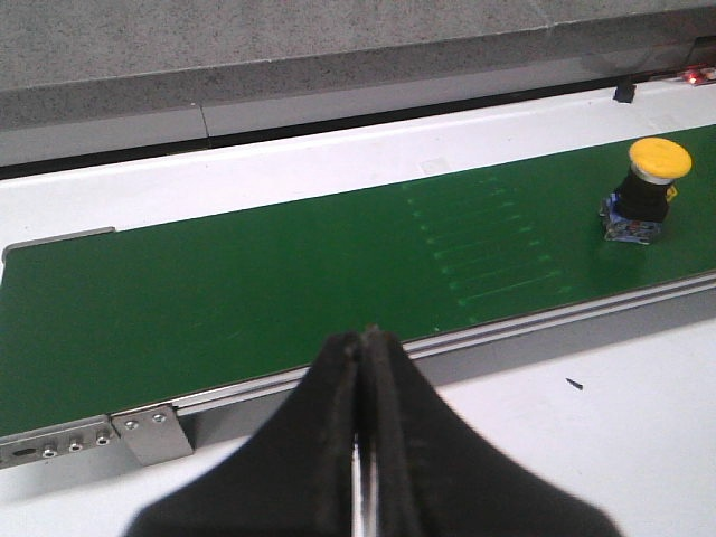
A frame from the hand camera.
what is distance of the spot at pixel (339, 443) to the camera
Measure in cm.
7.1 centimeters.
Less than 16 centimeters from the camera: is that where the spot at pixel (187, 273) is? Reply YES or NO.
NO
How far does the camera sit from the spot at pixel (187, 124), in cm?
I'd estimate 57.1 centimeters.
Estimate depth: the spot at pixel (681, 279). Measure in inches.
The spot at pixel (681, 279) sits about 15.3 inches away.
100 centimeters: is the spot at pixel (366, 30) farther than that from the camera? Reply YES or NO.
NO
